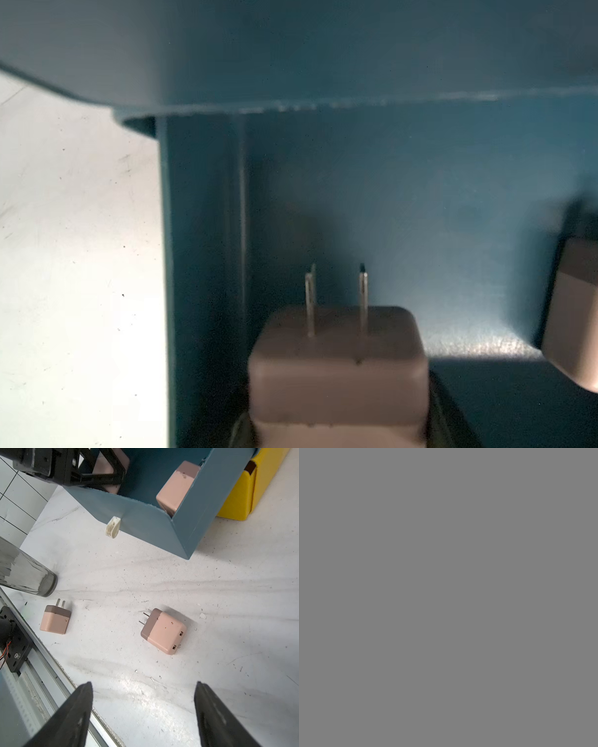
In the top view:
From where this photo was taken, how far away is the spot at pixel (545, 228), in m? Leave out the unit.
0.127
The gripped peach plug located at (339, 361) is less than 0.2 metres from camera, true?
Yes
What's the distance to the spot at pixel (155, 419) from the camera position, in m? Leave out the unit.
0.210
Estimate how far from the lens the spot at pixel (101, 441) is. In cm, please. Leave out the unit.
21.2
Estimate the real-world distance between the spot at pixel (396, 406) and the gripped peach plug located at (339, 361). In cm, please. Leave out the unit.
1.5
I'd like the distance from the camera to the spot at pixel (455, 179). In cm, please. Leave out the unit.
12.6
